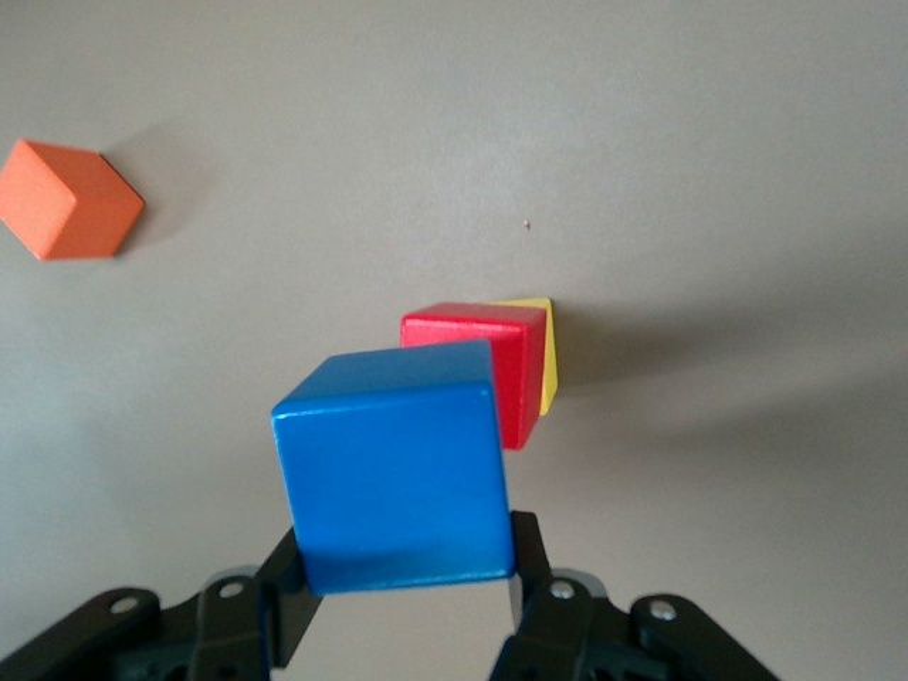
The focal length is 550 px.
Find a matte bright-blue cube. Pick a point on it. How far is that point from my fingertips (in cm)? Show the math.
Where the fingertips would meet: pixel (421, 542), depth ≈ 16.4 cm
Matte bright-blue cube: pixel (396, 471), depth ≈ 12.8 cm
Forward = object depth − fingertip depth = 12.8 − 16.4 = -3.6 cm
Right of the fingertips ≈ -0.3 cm
Down from the fingertips ≈ -3.0 cm
Total distance = √(forward² + right² + down²) = √((-3.6)² + (-0.3)² + (-3.0)²) = 4.7 cm
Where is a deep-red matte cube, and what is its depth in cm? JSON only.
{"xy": [521, 378], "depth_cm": 19.9}
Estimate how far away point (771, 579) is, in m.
0.282
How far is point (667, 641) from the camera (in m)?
0.097
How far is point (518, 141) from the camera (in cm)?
27.8
